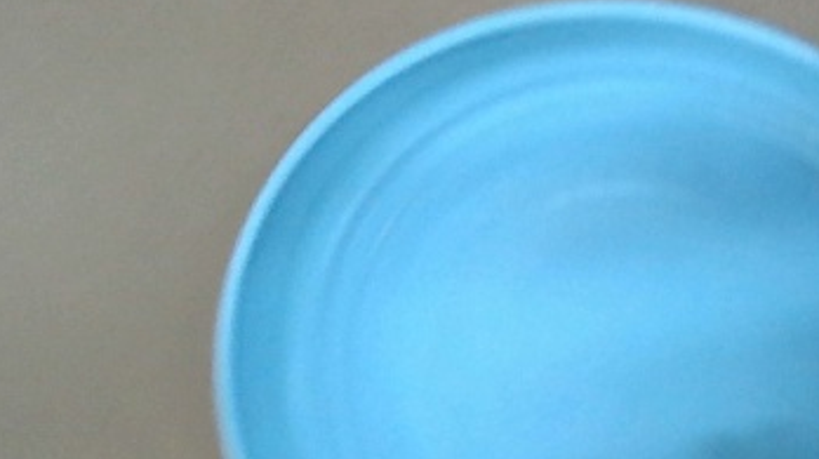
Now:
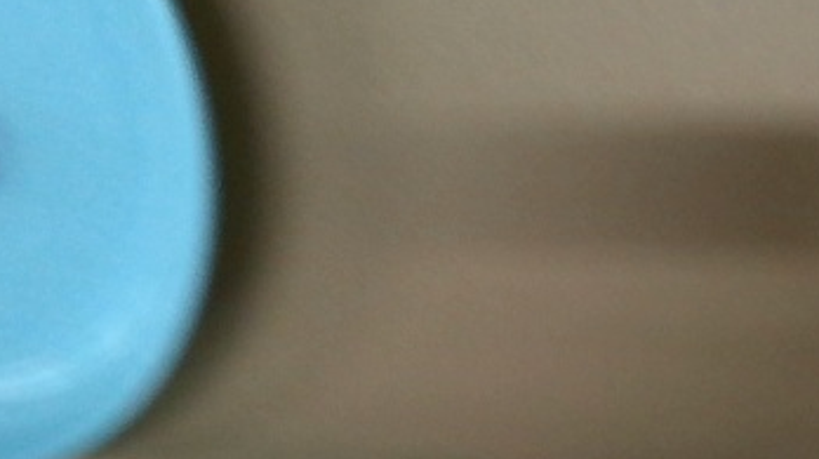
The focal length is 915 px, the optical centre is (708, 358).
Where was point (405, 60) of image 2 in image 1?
out of view
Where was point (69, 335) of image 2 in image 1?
out of view
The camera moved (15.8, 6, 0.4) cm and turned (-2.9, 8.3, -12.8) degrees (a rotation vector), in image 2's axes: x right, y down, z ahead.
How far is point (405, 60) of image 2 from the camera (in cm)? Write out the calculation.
In image 1: out of view, so can't triangulate
Depth ≈ 21.7 cm
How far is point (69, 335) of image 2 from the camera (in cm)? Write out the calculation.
In image 1: out of view, so can't triangulate
Depth ≈ 23.6 cm
